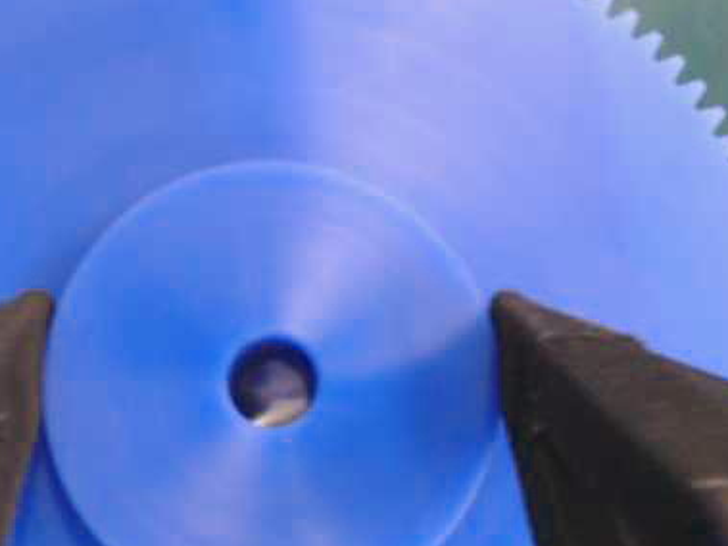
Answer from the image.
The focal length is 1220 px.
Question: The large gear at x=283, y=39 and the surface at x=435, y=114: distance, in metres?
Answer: ~0.022 meters

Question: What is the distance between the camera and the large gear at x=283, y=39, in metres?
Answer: ~0.158 meters

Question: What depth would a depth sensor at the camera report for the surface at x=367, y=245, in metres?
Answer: ~0.152 meters

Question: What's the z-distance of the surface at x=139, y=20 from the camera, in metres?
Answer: ~0.157 meters

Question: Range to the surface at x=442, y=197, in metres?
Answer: ~0.159 meters

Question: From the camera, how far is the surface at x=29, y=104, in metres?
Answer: ~0.156 meters

